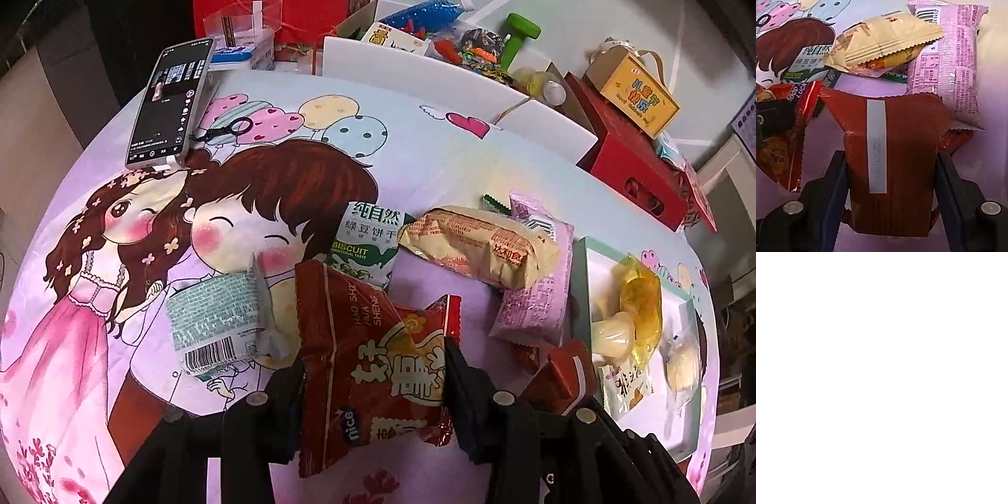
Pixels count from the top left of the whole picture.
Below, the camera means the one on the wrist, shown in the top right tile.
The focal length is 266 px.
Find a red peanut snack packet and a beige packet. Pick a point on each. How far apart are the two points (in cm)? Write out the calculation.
Red peanut snack packet: pixel (781, 129), depth: about 13.8 cm
Beige packet: pixel (884, 41), depth: about 16.0 cm
Gap in the image plane: about 7.7 cm
Depth gap = 16.0 - 13.8 = 2.2 cm
Total distance = sqrt(gap in the image plane^2 + depth gap^2) = sqrt(7.7^2 + 2.2^2) = 8.0 cm
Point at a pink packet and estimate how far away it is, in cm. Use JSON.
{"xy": [947, 60], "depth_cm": 17.0}
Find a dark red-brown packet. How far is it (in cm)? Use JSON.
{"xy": [893, 150], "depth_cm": 10.3}
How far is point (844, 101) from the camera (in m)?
0.115
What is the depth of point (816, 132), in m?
0.215
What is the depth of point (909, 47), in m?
0.165
